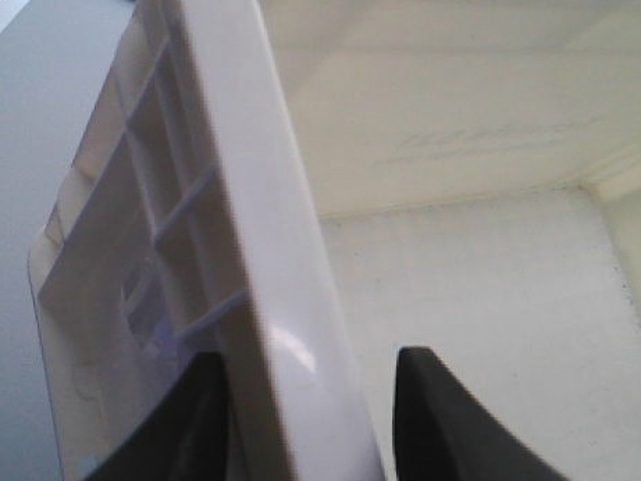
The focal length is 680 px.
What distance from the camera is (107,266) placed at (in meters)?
0.240

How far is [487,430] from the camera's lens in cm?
9.0

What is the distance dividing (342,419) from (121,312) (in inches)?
5.65

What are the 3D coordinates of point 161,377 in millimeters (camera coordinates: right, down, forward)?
(-39, 33, 169)

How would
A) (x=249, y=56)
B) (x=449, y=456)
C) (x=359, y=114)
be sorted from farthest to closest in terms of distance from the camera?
(x=359, y=114), (x=249, y=56), (x=449, y=456)

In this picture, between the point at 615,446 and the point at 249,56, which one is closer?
the point at 249,56

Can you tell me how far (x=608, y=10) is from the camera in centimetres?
22.7

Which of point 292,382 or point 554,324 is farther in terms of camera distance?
point 554,324

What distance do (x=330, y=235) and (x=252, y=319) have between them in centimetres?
26.9

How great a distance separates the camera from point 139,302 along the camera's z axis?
18.0 centimetres

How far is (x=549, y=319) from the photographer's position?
0.405 m

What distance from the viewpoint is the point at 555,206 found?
0.441 meters

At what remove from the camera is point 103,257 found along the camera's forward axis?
23.7cm

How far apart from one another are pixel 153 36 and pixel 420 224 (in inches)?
10.41

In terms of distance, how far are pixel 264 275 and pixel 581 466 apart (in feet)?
1.091

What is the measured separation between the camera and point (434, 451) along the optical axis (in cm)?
9.3

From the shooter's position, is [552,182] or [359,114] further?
[552,182]

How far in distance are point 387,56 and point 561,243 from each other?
259 millimetres

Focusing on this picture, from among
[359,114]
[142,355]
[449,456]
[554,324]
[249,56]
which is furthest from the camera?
[554,324]

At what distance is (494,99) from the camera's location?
0.280 meters

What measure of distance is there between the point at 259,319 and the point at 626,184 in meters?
0.400

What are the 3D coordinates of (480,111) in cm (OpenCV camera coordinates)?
(6.6, -5.4, 29.0)

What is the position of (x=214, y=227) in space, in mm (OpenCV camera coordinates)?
(-17, -2, 112)
